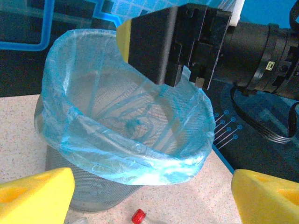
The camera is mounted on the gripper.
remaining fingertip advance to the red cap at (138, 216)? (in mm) about 171 millimetres
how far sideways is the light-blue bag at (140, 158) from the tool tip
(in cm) 1.2 centimetres left
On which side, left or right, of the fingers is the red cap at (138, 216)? left
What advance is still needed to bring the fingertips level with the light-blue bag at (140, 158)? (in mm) about 72 millimetres
